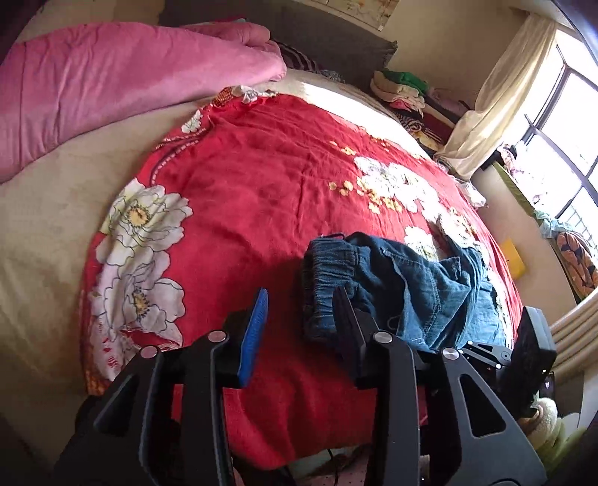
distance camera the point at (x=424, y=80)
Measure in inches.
62.2
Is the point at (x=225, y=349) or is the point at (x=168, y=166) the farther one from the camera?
point at (x=168, y=166)
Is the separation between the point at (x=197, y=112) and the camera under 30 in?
yes
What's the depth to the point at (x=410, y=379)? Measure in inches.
2.1
